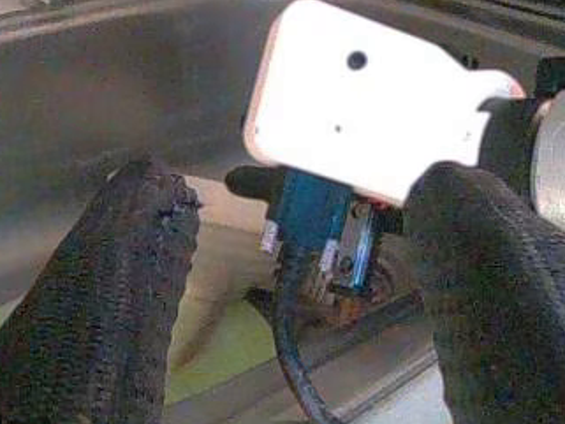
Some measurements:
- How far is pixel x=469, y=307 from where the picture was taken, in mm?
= 81
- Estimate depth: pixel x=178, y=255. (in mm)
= 94
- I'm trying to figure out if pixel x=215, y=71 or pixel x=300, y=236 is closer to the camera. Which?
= pixel x=300, y=236
